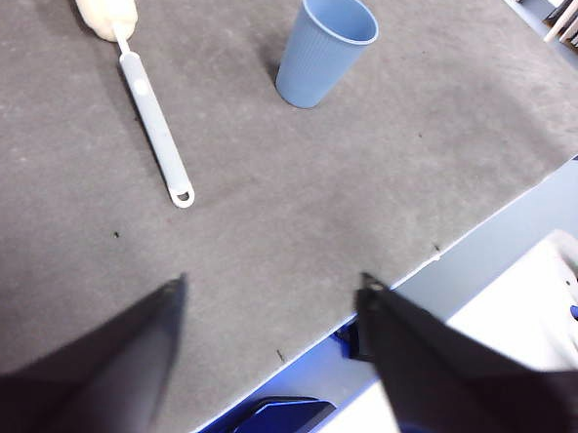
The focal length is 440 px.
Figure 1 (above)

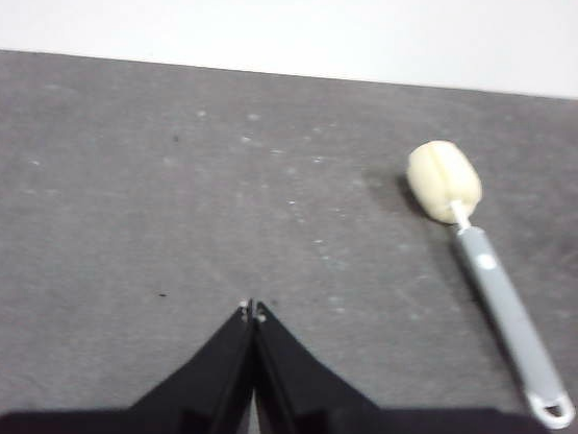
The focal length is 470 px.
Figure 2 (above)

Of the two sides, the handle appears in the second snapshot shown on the right.
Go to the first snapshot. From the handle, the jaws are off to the right as seen in the photo.
